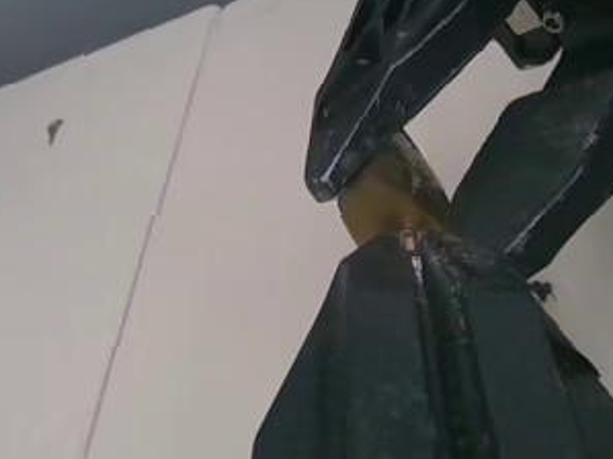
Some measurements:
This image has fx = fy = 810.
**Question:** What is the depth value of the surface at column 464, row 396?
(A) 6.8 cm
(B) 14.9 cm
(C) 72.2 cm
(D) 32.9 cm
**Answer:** (A) 6.8 cm

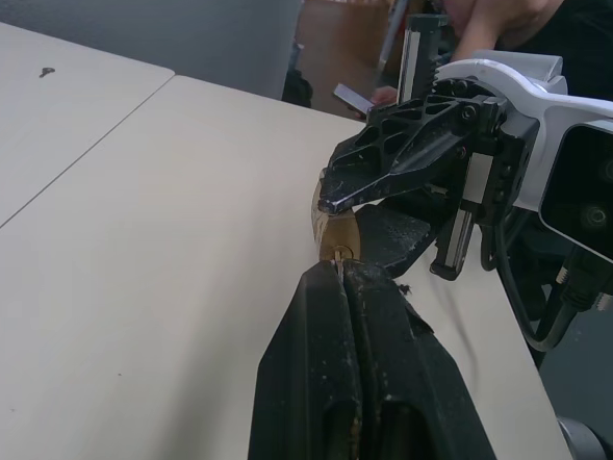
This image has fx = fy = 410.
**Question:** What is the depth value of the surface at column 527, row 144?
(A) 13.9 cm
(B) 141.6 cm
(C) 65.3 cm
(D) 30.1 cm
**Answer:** (A) 13.9 cm

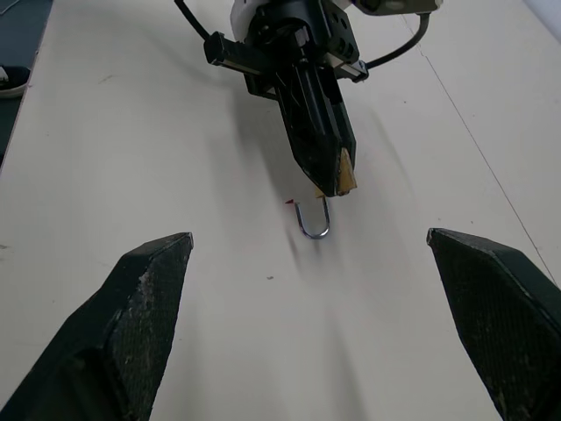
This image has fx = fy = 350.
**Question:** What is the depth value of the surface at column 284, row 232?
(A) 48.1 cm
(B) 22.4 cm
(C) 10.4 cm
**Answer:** (B) 22.4 cm

